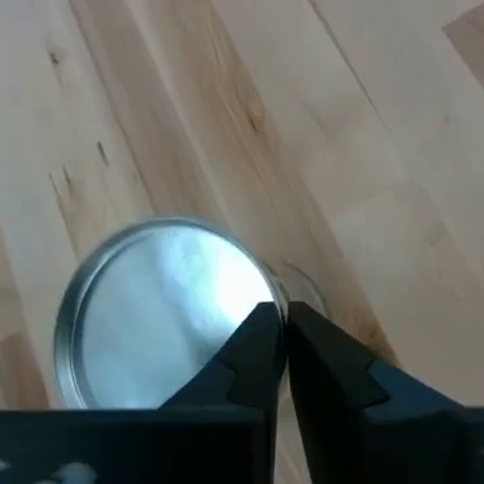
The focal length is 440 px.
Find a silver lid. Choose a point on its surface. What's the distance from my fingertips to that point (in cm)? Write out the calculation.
Where the fingertips would meet: pixel (281, 323), depth ≈ 11.0 cm
Silver lid: pixel (170, 287), depth ≈ 12.3 cm
Ahead = object depth − fingertip depth = 12.3 − 11.0 = 1.3 cm
Right of the fingertips ≈ -3.0 cm
Down from the fingertips ≈ -0.8 cm
Straight-line distance = √(ahead² + right² + down²) = √(1.3² + (-3.0)² + (-0.8)²) = 3.4 cm
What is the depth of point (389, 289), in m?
0.191
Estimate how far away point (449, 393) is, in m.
0.177
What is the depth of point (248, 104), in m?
0.226
